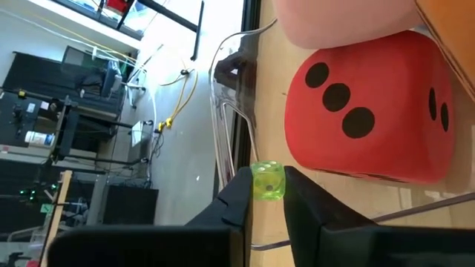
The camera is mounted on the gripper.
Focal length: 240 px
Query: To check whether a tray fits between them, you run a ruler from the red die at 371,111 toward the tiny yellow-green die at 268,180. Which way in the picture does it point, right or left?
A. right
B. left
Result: B
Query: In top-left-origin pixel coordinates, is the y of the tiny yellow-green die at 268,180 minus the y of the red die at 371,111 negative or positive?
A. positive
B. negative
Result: A
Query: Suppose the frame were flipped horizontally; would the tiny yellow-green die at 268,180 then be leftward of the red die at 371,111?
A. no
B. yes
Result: A
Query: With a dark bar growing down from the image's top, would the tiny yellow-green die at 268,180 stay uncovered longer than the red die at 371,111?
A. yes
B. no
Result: A
